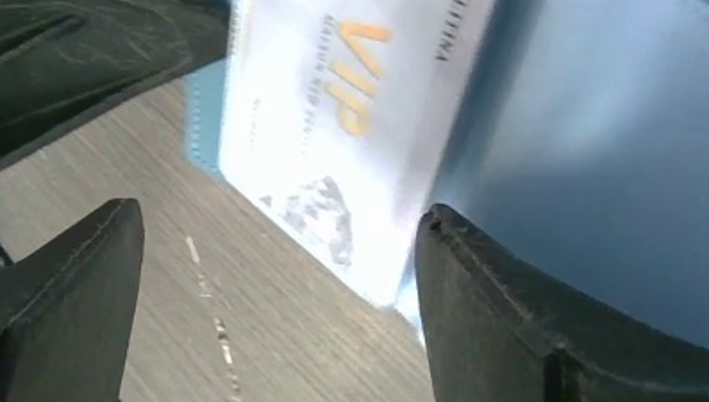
1. How far would I have to move to get from pixel (168, 322) to pixel (681, 345) in a straight line? [cm] Tell me briefly.
The distance is about 22.2 cm.
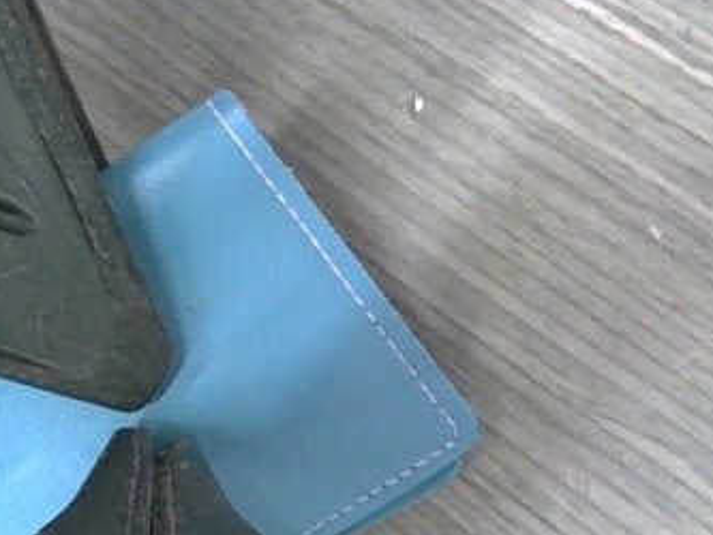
2. How far would I have to move to get from pixel (307, 247) to pixel (230, 26) in a straight line? [cm] Tell me briefly.
The distance is about 5.9 cm.
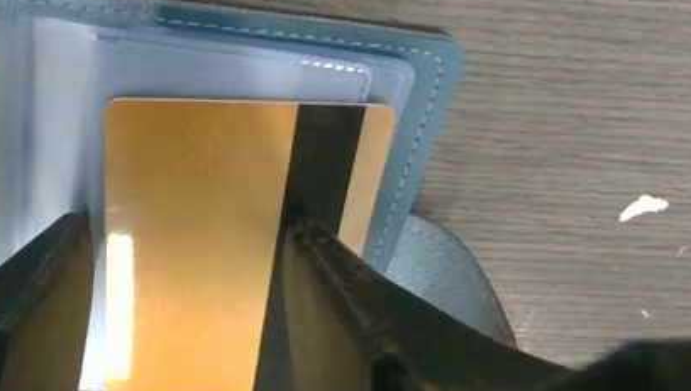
3. How far would I have to move to get from pixel (173, 200) to pixel (505, 205) in a straight line? [cm] Tell me briefly.
The distance is about 7.5 cm.
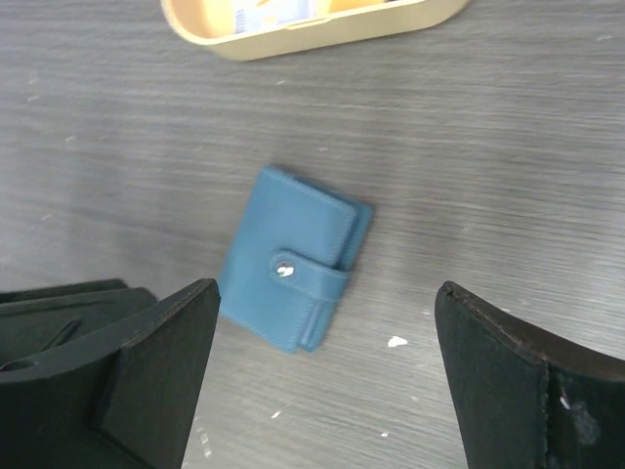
4. How far would I have to move to get from pixel (468, 403) to pixel (6, 334) in a straight line? [cm] Tell me briefly.
The distance is about 18.2 cm.
